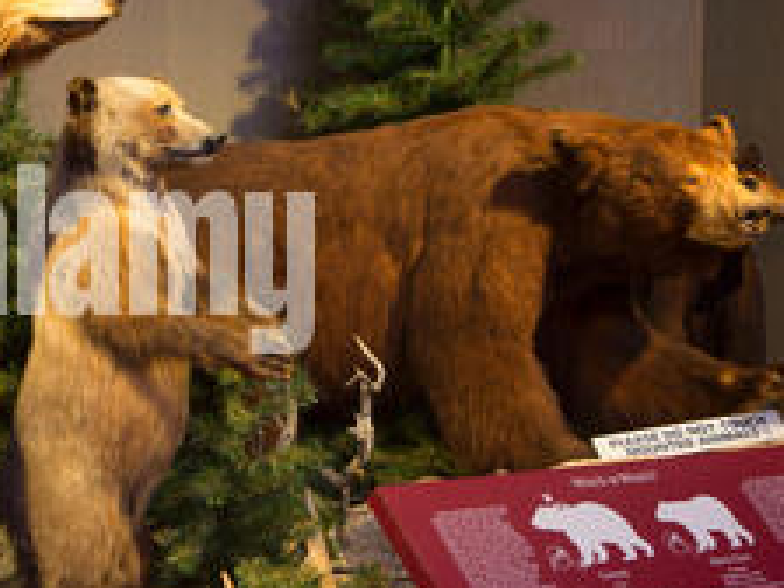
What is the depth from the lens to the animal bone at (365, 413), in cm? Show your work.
Edges: (369, 345), (355, 481)
True span across the line of sight ≈ 31.6 cm
Apparent span = √((369 − 355)² + (481 − 345)²) = 137 px
Focal length ≈ 1830 px
Distance from the camera = focal length × true span / apparent span = 1830 × 31.6 / 137 = 422.1 cm
